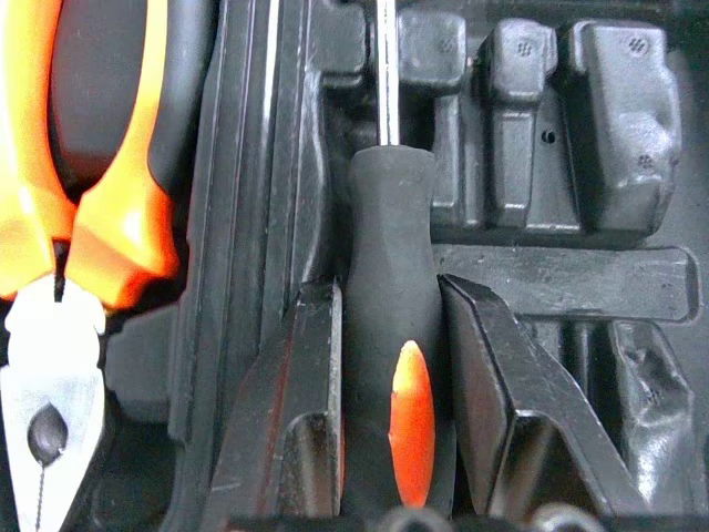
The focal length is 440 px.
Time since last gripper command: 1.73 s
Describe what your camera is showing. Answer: Your gripper is positioned around a black-and-orange screwdriver in a black molded tool case, with a pair of pliers on the left.
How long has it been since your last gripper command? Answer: It has been 1.73 s since the last gripper command.
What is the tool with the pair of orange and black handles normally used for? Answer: Gripping, bending or cutting things
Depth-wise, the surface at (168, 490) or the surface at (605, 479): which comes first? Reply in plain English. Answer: Should be the surface at (605, 479).
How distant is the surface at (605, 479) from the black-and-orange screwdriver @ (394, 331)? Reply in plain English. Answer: 3.7cm
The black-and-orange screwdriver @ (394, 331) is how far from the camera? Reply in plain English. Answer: Roughly 7.6cm.
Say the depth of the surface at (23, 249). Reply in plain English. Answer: Somewhere near 8.5cm.
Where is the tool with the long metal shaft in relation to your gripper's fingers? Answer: Its handle is between your two gripper fingers.
